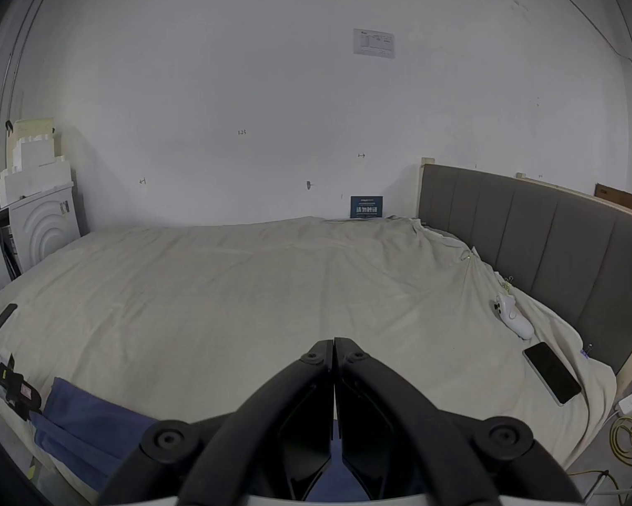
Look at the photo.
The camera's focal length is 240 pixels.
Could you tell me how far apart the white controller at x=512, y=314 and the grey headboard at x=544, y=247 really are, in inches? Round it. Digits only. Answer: 7
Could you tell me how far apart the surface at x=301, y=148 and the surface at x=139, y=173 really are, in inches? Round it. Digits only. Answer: 38
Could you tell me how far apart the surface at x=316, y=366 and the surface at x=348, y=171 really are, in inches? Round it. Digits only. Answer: 47
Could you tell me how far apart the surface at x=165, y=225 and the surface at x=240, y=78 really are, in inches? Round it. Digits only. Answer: 36
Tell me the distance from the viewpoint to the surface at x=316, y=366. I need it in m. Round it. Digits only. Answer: 0.08
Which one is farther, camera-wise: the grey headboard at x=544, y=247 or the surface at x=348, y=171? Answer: surface at x=348, y=171
